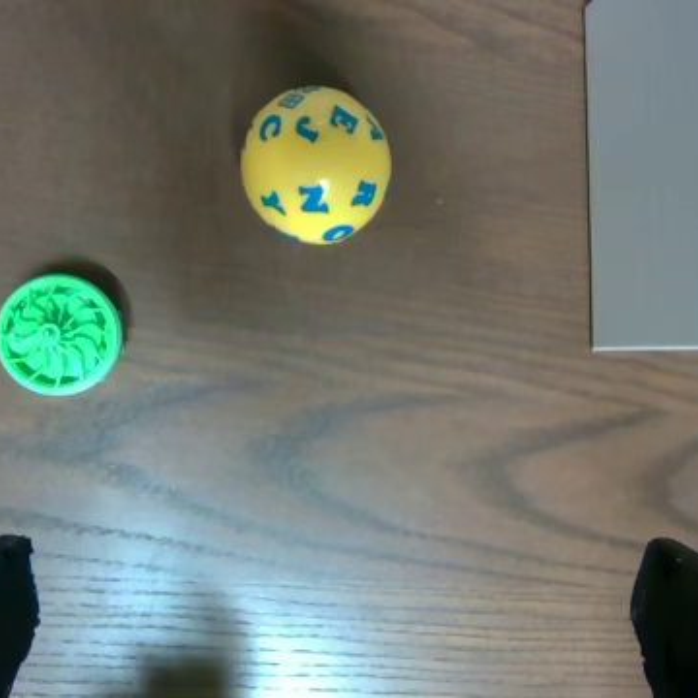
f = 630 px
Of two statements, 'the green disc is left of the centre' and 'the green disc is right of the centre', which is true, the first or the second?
the first

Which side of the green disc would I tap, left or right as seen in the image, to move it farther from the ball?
right

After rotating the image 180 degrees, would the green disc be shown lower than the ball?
no

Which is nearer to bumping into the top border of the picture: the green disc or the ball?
the ball

